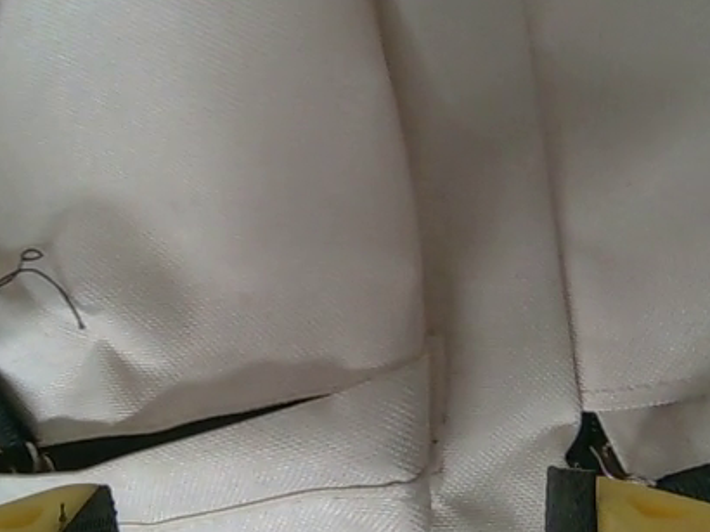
[INFO] the spot at column 492, row 515 z distance from camera: 16 centimetres
[INFO] the spot at column 648, row 283 → the spot at column 388, row 208 length: 7 centimetres
[INFO] the spot at column 328, row 52 depth value: 15 centimetres
[INFO] estimated depth of the spot at column 648, row 283: 16 centimetres
[INFO] viewer distance to the spot at column 622, row 328: 16 centimetres
[INFO] the spot at column 392, row 505 depth estimate: 14 centimetres
[INFO] camera-to-spot at column 388, row 208 distance: 15 centimetres
